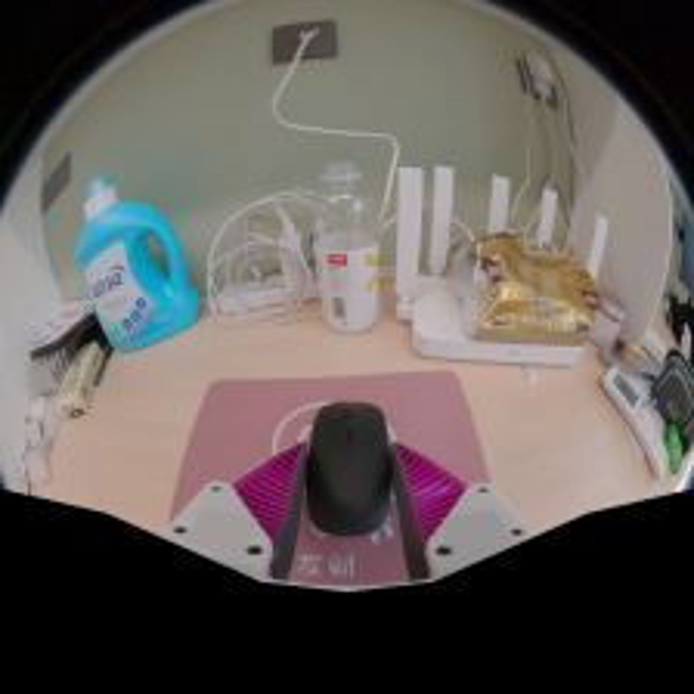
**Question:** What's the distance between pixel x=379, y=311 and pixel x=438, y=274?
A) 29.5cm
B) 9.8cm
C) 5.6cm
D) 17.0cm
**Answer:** B

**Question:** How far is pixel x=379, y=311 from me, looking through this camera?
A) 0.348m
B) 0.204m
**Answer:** A

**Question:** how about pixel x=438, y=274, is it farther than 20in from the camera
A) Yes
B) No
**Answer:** B

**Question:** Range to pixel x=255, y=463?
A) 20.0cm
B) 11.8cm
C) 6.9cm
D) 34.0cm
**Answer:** A

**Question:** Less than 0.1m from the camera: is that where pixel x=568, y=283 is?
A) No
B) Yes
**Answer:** A

